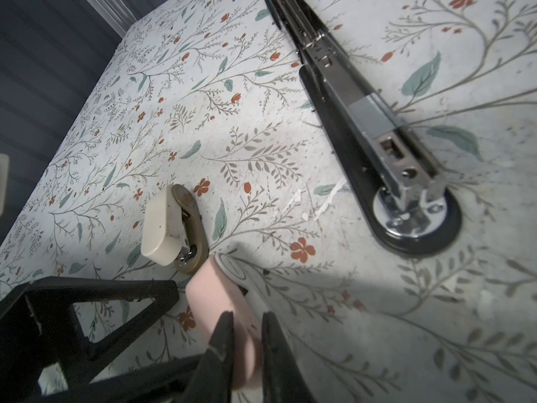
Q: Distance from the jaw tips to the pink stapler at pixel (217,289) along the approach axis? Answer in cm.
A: 1.8 centimeters
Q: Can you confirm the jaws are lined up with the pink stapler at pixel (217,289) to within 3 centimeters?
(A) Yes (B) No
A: A
